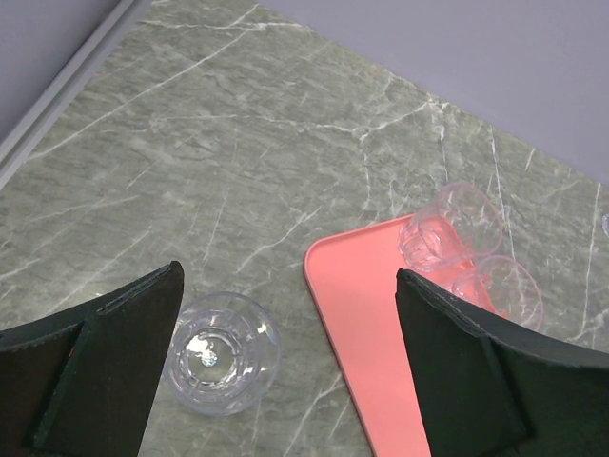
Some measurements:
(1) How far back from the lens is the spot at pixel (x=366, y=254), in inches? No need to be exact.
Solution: 17 in
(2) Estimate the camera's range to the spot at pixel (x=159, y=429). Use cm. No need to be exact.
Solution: 31 cm
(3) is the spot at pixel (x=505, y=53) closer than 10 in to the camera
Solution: nope
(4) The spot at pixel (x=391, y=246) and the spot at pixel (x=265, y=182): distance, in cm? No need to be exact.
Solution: 17 cm
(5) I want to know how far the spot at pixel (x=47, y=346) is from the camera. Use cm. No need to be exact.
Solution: 7 cm
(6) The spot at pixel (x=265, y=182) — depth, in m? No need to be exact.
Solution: 0.43 m
